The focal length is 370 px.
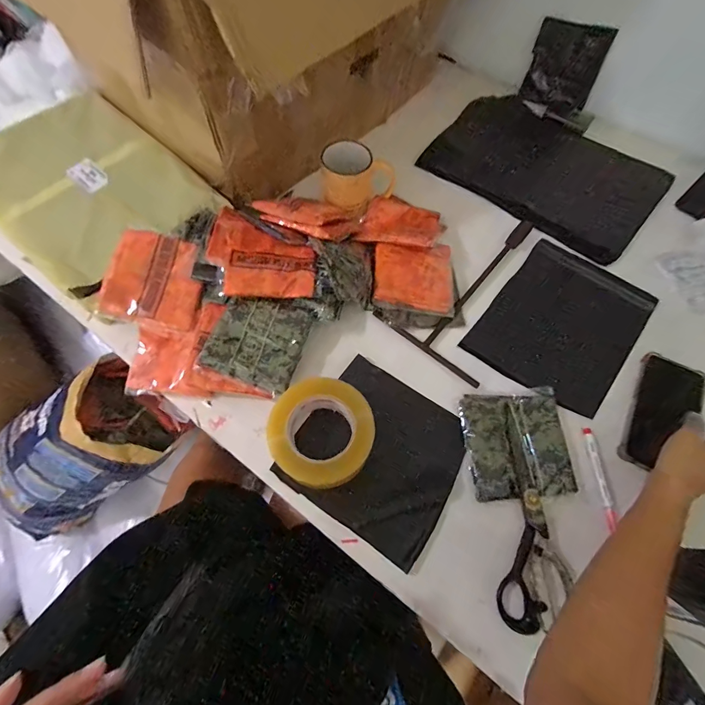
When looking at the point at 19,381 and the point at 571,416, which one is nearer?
the point at 571,416

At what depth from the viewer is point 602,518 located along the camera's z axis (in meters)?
0.423

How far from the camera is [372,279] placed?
0.532 metres

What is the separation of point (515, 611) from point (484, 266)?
1.510ft

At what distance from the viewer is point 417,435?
1.576 feet

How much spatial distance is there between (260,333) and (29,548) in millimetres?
1151

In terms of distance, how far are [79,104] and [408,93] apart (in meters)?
0.606

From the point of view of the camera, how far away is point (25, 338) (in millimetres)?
1015

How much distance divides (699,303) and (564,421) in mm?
286

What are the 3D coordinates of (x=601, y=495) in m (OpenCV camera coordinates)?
(0.297, 0.171, 0.437)

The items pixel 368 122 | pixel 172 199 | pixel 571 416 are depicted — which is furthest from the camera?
pixel 368 122

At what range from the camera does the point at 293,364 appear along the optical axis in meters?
0.490

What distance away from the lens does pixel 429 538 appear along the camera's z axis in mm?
425

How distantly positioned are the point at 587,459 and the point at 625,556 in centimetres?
14.4

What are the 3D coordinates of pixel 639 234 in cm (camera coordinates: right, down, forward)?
(48.5, -20.0, 61.7)

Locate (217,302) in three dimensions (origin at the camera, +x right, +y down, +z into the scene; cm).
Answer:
(-18.8, -7.0, 51.0)

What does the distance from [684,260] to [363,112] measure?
0.600 meters

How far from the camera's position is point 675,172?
25.93 inches

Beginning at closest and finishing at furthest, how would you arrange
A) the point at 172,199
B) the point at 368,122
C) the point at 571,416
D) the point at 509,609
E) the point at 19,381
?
the point at 509,609 → the point at 571,416 → the point at 172,199 → the point at 368,122 → the point at 19,381

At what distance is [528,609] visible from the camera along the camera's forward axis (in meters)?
0.392

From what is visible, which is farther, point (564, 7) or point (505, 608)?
point (564, 7)

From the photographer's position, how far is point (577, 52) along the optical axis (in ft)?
2.222
